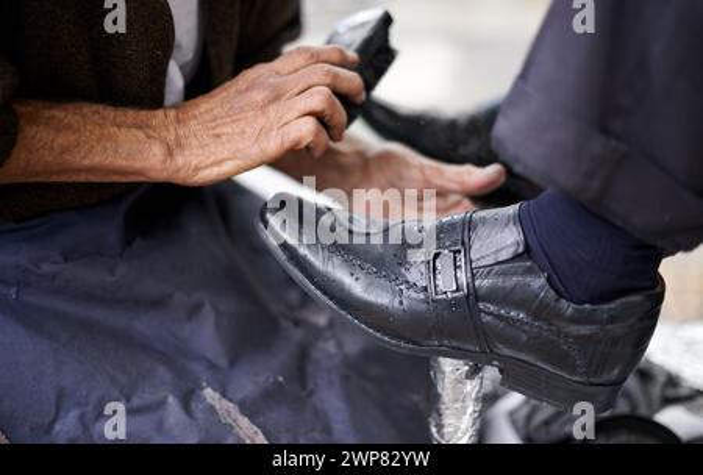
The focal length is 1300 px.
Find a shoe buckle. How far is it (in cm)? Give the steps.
Location: (447, 274)
Endpoints: (444, 299), (450, 249)
Span in the image = √((450 - 444)² + (299 - 249)²) = 50 px
Real span ≈ 3.6 cm
Distance = focal length × real span / span in the image = 1300 × 3.6 / 50 = 93.6 cm
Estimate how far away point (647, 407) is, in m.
1.118
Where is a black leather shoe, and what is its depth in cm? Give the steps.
Location: (464, 297)
Endpoints: (261, 222), (639, 360)
Span in the image = √((639 - 261)² + (360 - 222)²) = 402 px
Real span ≈ 28.7 cm
Distance = focal length × real span / span in the image = 1300 × 28.7 / 402 = 92.8 cm
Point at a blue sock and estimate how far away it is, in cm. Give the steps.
Location: (586, 252)
Endpoints: (521, 213), (652, 288)
Span in the image = √((652 - 521)² + (288 - 213)²) = 151 px
Real span ≈ 10.3 cm
Distance = focal length × real span / span in the image = 1300 × 10.3 / 151 = 88.7 cm
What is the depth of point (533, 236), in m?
0.912
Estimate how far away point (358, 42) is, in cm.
109.0
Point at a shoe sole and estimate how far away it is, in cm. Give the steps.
Location: (505, 364)
Endpoints: (258, 227), (608, 408)
Span in the image = √((608 - 258)² + (408 - 227)²) = 394 px
Real span ≈ 28.5 cm
Distance = focal length × real span / span in the image = 1300 × 28.5 / 394 = 94.0 cm
